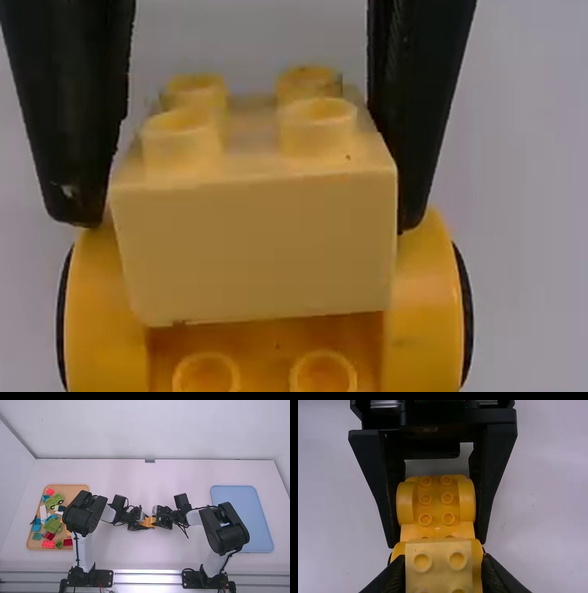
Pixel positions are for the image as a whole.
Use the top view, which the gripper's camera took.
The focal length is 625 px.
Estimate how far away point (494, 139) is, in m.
0.15
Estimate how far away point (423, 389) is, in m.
0.09
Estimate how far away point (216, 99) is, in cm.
8.9
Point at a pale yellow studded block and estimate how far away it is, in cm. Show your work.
Location: (258, 233)
Endpoints: (108, 205), (398, 186)
Size in pixels = √((398 − 108)² + (205 − 186)²) = 291 px
Real size ≈ 3.4 cm
Distance = focal length × real size ÷ size in pixels = 625 × 3.4 ÷ 291 = 7.3 cm
